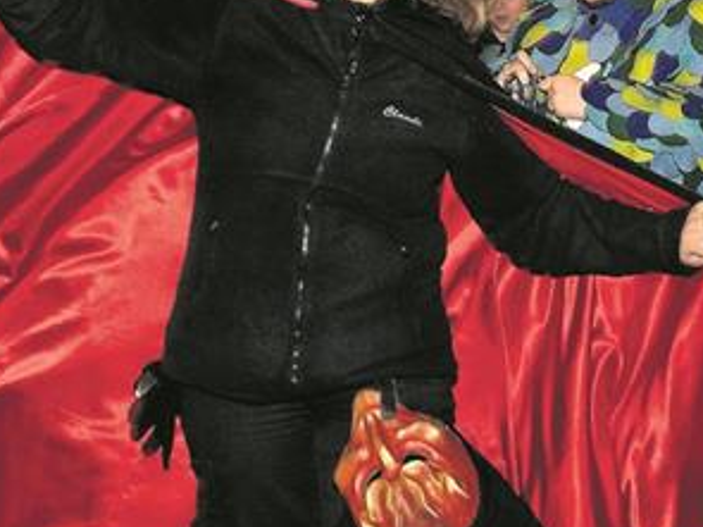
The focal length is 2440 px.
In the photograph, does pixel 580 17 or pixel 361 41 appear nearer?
pixel 361 41

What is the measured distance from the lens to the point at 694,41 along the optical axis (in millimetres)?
5393

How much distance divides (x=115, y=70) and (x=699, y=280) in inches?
54.6

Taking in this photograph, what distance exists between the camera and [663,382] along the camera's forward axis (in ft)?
16.5

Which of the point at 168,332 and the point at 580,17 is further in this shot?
the point at 580,17

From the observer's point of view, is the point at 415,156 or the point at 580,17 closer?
the point at 415,156

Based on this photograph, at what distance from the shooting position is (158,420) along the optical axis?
15.3 ft

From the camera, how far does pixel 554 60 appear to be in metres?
5.55

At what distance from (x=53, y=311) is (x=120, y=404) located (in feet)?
0.77

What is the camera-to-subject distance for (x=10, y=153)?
16.2 feet

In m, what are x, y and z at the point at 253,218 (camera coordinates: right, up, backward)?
(-0.17, 0.08, -4.22)

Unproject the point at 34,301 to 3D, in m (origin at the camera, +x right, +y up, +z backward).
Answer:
(-0.63, -0.08, -4.88)

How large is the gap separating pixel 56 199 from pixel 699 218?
1313 millimetres

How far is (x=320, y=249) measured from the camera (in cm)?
419

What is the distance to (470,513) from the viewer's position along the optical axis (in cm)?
416

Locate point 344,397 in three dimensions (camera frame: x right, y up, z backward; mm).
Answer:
(-13, -232, -4248)

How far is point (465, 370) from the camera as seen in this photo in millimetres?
4865

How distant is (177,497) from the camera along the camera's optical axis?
477cm

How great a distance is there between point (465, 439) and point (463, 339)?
295 millimetres

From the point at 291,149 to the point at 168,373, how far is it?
0.47 m

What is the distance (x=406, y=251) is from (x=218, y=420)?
445 mm
